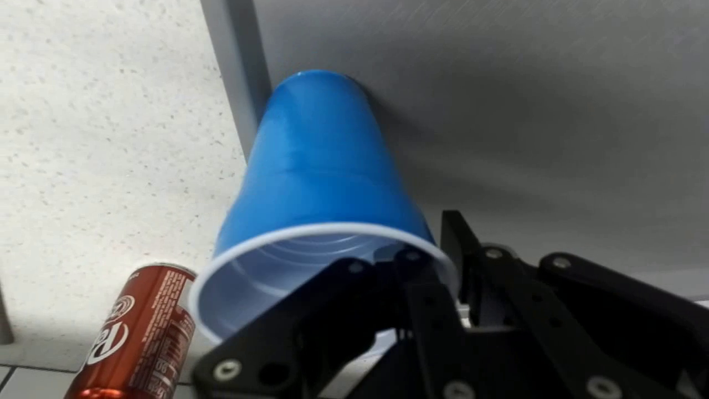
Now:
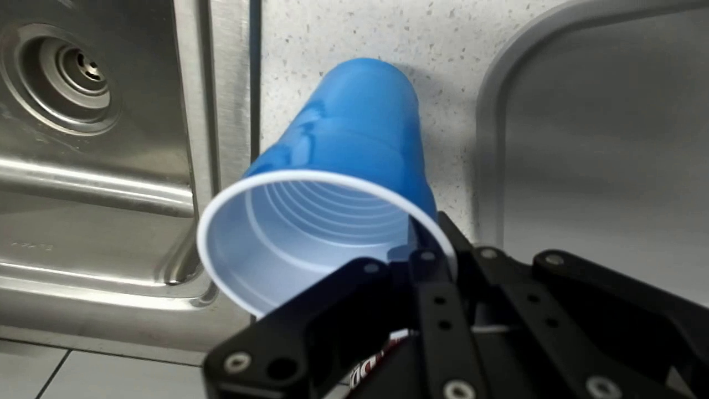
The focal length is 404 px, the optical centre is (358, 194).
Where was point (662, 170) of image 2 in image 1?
[461, 106]
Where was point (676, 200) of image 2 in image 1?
[483, 148]
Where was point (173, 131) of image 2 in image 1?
out of view
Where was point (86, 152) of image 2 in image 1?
out of view
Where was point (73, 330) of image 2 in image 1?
out of view
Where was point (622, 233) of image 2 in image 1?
[430, 190]
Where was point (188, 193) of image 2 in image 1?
out of view
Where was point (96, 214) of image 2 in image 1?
out of view
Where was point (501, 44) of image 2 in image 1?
out of view
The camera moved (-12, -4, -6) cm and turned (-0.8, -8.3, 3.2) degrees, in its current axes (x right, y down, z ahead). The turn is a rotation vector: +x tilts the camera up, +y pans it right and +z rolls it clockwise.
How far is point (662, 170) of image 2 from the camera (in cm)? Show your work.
Same point in image 1: (461, 106)
Lens distortion: small
With the camera's turn undone = (461, 106) rotated by (0.8, 8.3, -3.2) degrees = (521, 88)
Disparity in x = 521 - 662 = -141 px
Pixels from centre = 521 - 358 = 163 px
Depth = (focal length * move right - pixels from centre * move ahead) / disparity = (404 * (-12) - 163 * (-6)) / (-141) = (-4848 - (-978)) / (-141) = -3870 / (-141) = 27.4 cm
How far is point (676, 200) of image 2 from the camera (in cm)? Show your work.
Same point in image 1: (483, 148)
Lens distortion: small
With the camera's turn undone = (483, 148) rotated by (0.8, 8.3, -3.2) degrees = (548, 130)
Disparity in x = 548 - 676 = -128 px
Pixels from centre = 548 - 358 = 190 px
Depth = (focal length * move right - pixels from centre * move ahead) / disparity = (404 * (-12) - 190 * (-6)) / (-128) = (-4848 - (-1140)) / (-128) = -3708 / (-128) = 29.0 cm
